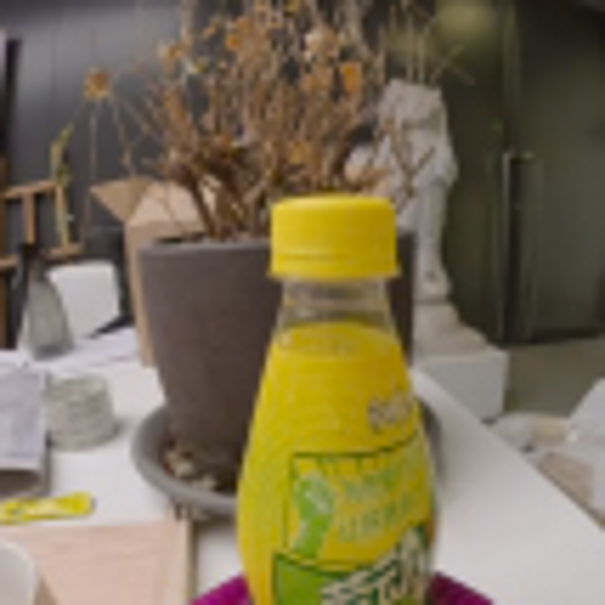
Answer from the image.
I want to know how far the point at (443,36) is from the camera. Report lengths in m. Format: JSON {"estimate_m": 2.651}
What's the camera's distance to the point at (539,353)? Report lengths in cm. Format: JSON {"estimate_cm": 309.0}
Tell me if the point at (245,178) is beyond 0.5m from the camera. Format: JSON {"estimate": false}
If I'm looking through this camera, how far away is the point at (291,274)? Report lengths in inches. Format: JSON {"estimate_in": 4.6}
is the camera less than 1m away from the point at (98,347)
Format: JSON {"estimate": true}
